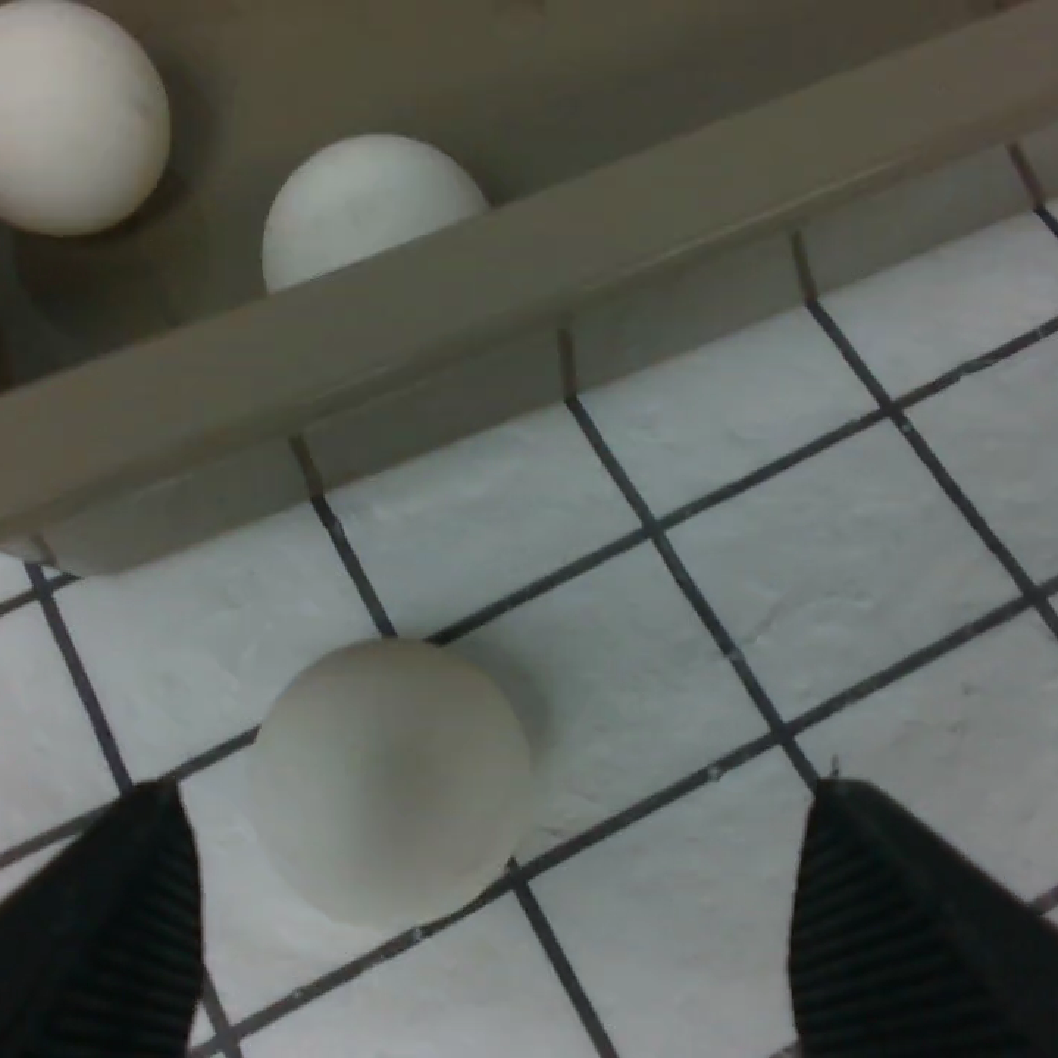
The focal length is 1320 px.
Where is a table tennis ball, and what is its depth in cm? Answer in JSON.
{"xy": [387, 769], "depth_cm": 18.2}
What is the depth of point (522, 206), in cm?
15.1
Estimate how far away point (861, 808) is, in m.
0.107
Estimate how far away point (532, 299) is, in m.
0.148
